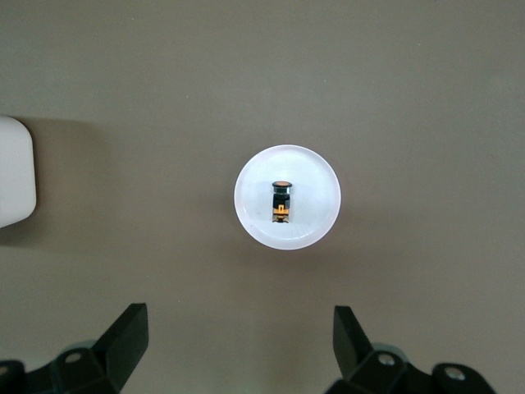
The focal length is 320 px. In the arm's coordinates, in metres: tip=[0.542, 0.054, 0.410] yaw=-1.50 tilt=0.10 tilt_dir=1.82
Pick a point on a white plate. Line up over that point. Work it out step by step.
White plate: pixel (292, 163)
Spot straight below the gripper: (278, 204)
Error right in the picture ≈ 0.022 m
Error up in the picture ≈ 0.067 m
Picture right, in the arm's axes = (cos(yaw), sin(yaw)) = (cos(-1.50), sin(-1.50)) = (0.071, -0.997)
Picture up, in the arm's axes = (-sin(yaw), cos(yaw)) = (0.997, 0.071)
Move = error right × picture right + error up × picture up = 0.022 × (0.071, -0.997) + 0.067 × (0.997, 0.071) = (0.068, -0.017) m
Goal = tip + move = (0.542, 0.054) + (0.068, -0.017) = (0.610, 0.037) m
Length of the move = √(0.068² + (-0.017)²) = 0.070 m
Lined up before the move (within 0.02 m)? 0.070 ≥ 0.02, so no
